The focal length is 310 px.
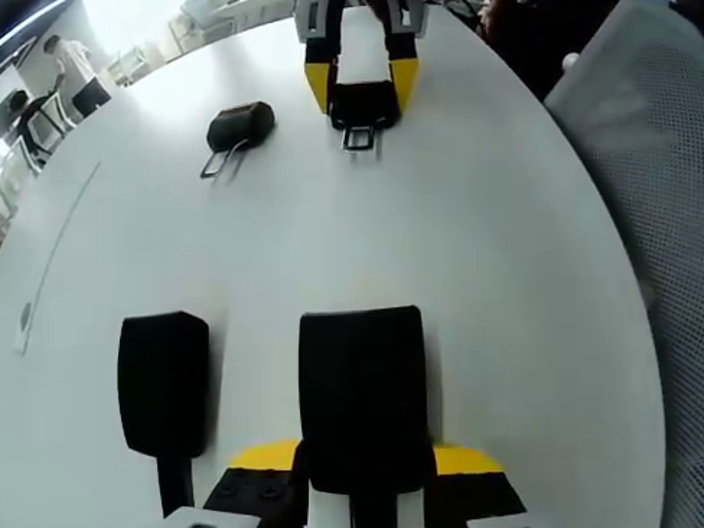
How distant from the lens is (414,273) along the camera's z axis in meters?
0.154

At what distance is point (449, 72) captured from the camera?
260 mm

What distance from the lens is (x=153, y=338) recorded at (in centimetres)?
12.3

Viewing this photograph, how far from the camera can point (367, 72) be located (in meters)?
0.273

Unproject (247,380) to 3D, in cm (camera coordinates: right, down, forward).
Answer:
(-5.3, 5.7, 13.8)

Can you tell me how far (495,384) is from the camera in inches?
4.78

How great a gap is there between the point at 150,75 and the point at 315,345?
81.7 cm

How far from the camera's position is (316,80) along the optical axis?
0.213m

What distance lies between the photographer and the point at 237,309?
0.159 meters

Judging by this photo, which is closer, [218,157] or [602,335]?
[602,335]

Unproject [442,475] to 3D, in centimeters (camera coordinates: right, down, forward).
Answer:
(2.6, 6.0, 6.9)

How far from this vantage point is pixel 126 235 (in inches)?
8.28

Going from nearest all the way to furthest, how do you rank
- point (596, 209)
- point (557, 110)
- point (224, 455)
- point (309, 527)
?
point (309, 527)
point (224, 455)
point (596, 209)
point (557, 110)

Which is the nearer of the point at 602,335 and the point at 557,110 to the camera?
the point at 602,335

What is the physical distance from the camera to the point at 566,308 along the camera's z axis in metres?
0.133

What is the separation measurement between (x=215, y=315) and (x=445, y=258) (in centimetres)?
13.0

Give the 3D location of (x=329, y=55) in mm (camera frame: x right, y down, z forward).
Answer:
(-19, -165, 201)

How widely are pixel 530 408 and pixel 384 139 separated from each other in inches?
7.65

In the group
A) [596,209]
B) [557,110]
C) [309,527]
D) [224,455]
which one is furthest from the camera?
[557,110]

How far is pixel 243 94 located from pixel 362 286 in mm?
278

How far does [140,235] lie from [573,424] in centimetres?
31.3

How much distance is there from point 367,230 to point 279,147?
111 millimetres
